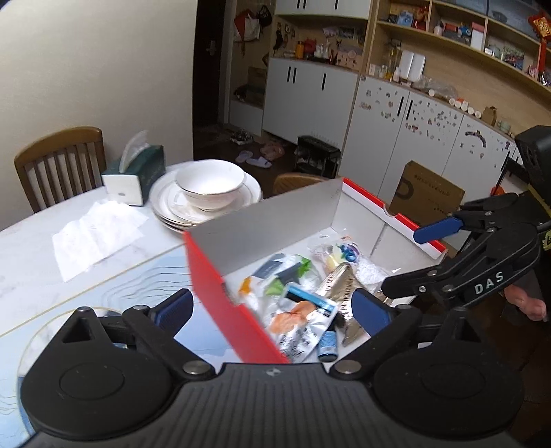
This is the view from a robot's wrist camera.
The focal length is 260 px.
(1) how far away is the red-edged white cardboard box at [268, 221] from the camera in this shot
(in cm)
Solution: About 36.5 cm.
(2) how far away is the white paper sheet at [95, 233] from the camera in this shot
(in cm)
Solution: About 39.9 cm.
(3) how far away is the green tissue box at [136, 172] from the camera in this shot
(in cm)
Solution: About 43.7 cm.
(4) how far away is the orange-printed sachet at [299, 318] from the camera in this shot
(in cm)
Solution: About 29.2 cm.
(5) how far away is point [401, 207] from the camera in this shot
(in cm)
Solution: About 163.4 cm.
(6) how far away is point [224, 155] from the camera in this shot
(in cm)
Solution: About 244.0 cm.
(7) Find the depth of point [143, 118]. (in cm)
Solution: About 105.8 cm.
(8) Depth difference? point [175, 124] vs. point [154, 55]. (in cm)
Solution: About 30.3 cm.
